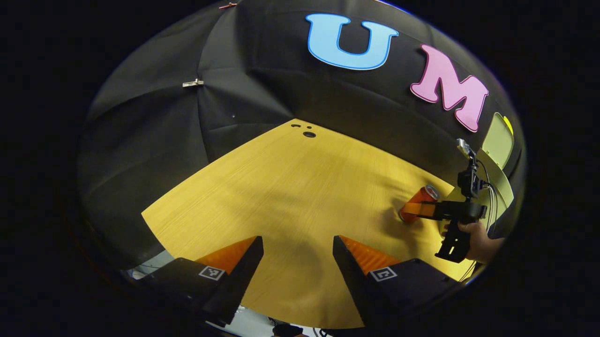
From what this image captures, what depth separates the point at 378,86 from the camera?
0.41 meters

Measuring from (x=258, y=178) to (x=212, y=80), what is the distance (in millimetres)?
562

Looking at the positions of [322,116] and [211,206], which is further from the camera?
[322,116]

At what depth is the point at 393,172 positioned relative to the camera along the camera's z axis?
49.4cm

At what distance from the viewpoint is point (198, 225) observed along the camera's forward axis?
0.21 m

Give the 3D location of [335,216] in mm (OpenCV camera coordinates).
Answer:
(69, 107, 308)

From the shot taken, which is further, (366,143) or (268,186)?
(366,143)

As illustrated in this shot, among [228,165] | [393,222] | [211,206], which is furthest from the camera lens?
[228,165]

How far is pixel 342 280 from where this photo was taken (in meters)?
0.19

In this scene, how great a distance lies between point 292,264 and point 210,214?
0.18 m

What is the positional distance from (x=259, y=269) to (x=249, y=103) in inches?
28.25

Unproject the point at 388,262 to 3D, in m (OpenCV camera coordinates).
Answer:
(0.065, 0.078, 0.081)

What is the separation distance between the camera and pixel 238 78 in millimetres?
516

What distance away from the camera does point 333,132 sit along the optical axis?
0.69 metres

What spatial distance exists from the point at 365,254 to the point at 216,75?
2.589 ft

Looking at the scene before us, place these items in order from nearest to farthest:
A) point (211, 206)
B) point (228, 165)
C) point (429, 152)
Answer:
point (211, 206) → point (228, 165) → point (429, 152)

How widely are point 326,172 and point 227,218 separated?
0.975 ft

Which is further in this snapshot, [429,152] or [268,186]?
[429,152]

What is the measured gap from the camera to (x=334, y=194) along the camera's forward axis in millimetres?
363

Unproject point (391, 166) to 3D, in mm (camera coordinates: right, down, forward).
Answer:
(345, -25, 523)

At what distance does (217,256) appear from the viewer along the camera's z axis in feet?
0.29

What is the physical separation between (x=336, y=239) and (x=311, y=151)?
1.312ft

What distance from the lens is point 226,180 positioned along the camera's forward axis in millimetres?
331
